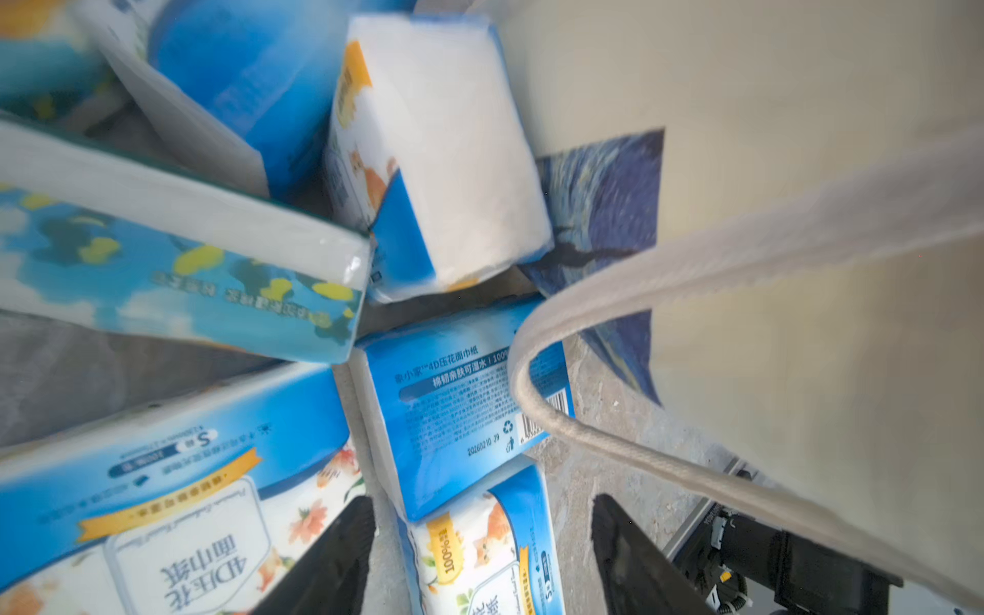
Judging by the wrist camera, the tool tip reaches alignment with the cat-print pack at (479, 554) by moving down.
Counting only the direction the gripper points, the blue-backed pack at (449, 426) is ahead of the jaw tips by 82 mm.
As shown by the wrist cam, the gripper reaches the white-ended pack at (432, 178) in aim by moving up.
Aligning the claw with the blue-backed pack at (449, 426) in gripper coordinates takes 20 mm left and 51 mm down.
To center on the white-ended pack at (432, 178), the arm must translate left.
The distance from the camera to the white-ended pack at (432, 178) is 127 mm.
